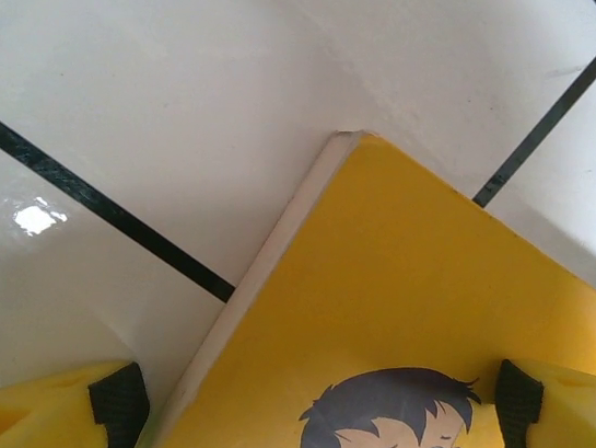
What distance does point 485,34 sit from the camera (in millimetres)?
85

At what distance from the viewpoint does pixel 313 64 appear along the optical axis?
0.081 metres

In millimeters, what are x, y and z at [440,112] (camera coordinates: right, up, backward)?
(29, 23, -88)

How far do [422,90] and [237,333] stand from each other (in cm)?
5.9

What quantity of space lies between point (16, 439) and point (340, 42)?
0.270 feet

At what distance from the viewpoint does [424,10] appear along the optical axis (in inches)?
3.22

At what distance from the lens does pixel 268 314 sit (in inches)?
2.95

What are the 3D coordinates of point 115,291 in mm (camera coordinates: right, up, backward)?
(-35, -13, -85)

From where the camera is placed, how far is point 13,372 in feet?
0.280

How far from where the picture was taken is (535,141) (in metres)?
0.093

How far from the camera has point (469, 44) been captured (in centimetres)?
8.5

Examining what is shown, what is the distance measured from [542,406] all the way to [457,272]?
28 mm

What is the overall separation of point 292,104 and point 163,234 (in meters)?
0.035

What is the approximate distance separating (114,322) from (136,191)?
0.027 meters

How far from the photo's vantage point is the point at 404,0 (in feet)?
0.265

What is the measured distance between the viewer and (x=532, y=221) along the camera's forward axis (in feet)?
0.322

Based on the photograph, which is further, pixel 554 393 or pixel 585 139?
pixel 585 139

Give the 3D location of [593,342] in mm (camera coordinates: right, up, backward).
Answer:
(64, -26, -92)

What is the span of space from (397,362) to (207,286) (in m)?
0.040

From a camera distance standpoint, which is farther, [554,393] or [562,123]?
[562,123]
